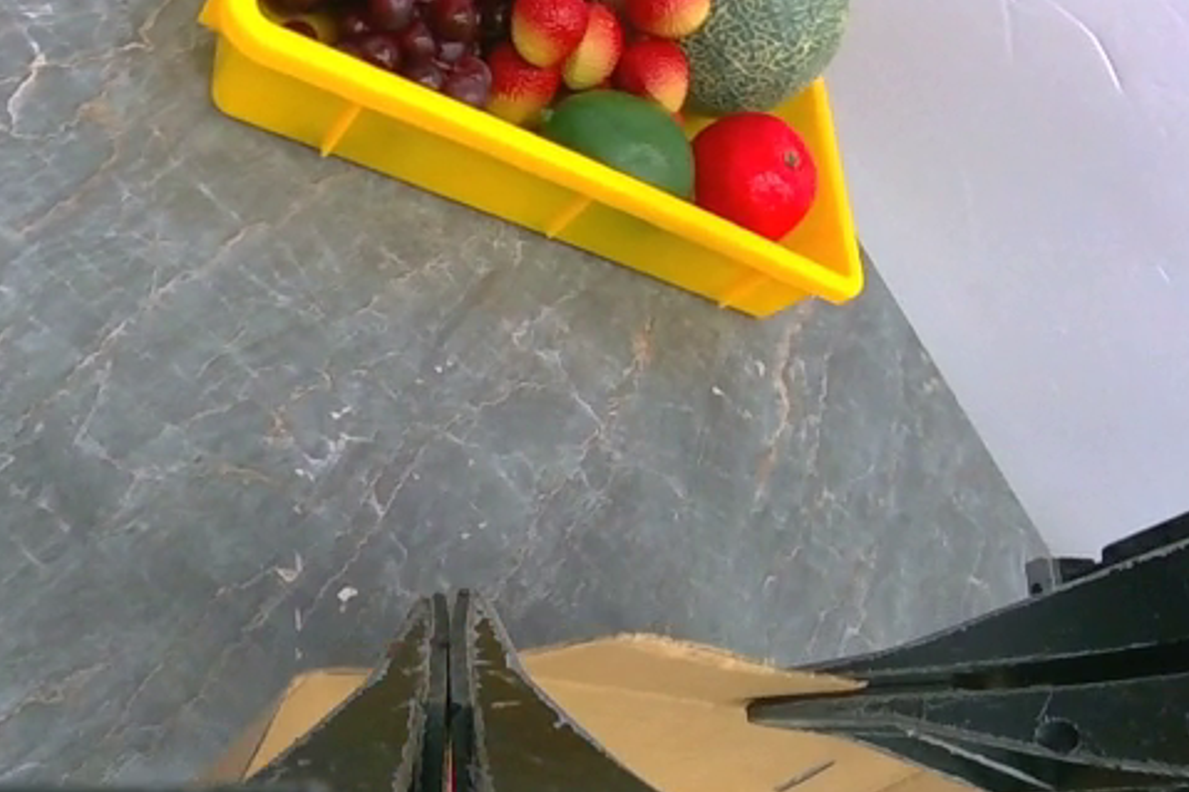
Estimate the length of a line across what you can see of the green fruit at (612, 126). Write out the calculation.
Real span ≈ 7.1 cm
Opposite edges: (563, 104), (692, 161)
Span in pixels = √((692 − 563)² + (161 − 104)²) = 141 px
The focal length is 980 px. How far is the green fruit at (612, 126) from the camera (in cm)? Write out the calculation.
Depth = focal length × real span / span in pixels = 980 × 7.1 / 141 = 49.3 cm
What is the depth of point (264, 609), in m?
0.358
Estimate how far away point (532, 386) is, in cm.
46.6
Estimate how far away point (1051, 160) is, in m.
0.620
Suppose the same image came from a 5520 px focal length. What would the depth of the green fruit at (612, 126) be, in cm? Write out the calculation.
Depth = focal length × real span / span in pixels = 5520 × 7.1 / 141 = 278.0 cm
